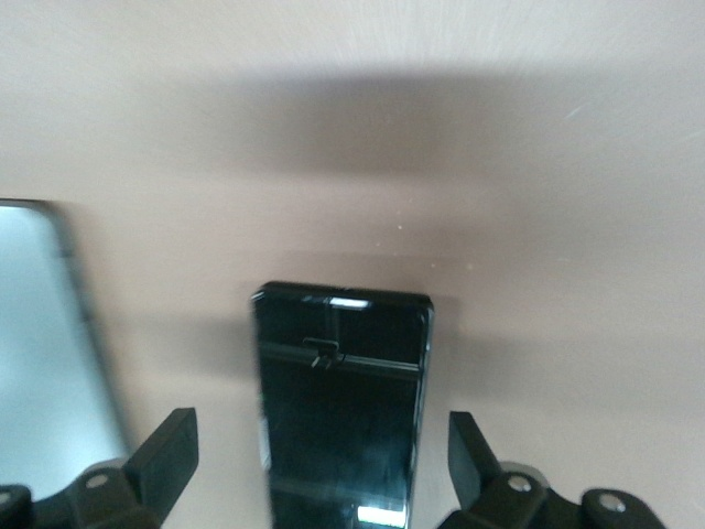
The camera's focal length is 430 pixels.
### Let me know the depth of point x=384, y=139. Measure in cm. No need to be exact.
14 cm

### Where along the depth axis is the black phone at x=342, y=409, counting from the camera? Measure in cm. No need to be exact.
18 cm

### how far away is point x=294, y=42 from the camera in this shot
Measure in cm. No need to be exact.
13 cm

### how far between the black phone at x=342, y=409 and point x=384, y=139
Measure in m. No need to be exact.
0.11 m

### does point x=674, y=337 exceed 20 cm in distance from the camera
No

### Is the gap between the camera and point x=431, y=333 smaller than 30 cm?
Yes

